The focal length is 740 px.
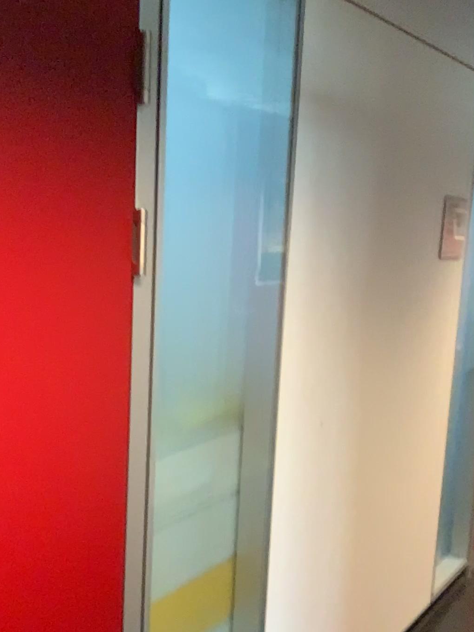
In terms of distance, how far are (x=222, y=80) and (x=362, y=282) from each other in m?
0.72

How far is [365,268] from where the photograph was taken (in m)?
2.17

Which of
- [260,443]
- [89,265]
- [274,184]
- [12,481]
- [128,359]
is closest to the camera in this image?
[12,481]

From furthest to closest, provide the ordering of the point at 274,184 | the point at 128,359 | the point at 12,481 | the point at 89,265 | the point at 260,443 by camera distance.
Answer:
the point at 260,443
the point at 274,184
the point at 128,359
the point at 89,265
the point at 12,481

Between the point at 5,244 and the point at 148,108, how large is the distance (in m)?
0.41

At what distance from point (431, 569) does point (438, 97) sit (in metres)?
1.94

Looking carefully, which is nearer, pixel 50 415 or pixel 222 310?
pixel 50 415

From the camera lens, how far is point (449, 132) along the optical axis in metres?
2.59

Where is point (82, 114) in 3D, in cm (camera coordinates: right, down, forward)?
(-25, -33, 124)

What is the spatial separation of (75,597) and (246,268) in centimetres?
87

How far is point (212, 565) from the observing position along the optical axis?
6.33 feet

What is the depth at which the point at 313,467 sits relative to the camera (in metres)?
2.09

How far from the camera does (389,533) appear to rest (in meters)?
2.62

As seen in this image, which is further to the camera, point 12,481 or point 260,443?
point 260,443

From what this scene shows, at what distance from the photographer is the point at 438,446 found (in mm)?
2904

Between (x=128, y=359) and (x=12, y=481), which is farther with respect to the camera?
(x=128, y=359)

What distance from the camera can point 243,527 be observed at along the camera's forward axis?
6.42 feet

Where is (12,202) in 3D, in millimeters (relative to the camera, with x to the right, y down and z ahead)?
(-340, -172, 1148)

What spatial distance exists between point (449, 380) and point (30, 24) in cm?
222

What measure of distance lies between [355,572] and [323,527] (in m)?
0.34

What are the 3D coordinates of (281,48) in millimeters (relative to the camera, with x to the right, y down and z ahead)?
(104, -619, 1734)

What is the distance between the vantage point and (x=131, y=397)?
1.43 meters

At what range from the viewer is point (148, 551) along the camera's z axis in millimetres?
1614
